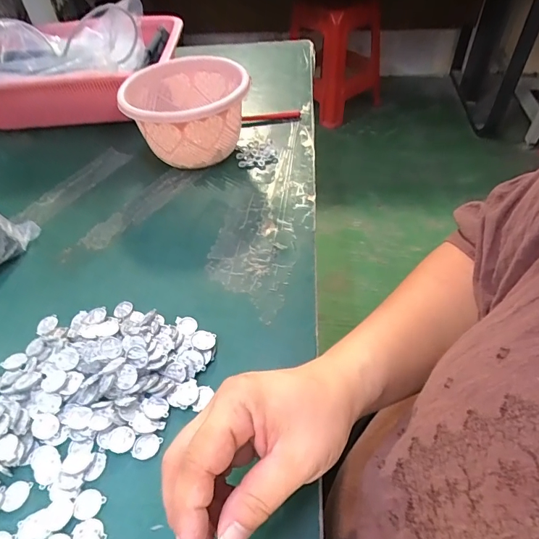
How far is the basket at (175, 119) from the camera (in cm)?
47.6
